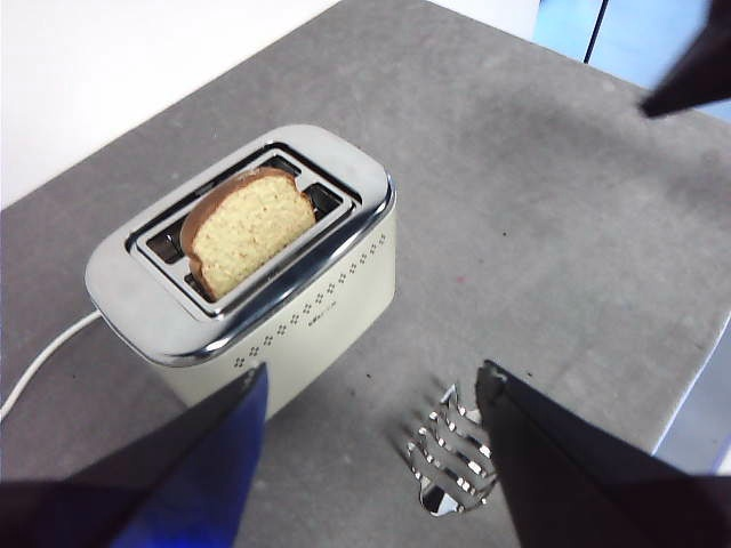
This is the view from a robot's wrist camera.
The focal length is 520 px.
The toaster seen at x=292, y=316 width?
Somewhere near 24.7 cm.
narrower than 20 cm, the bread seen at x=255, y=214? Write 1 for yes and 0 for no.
1
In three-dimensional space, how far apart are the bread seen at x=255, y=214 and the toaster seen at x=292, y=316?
Around 8.4 cm, point to point.
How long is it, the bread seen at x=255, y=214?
About 10.0 cm, I think.
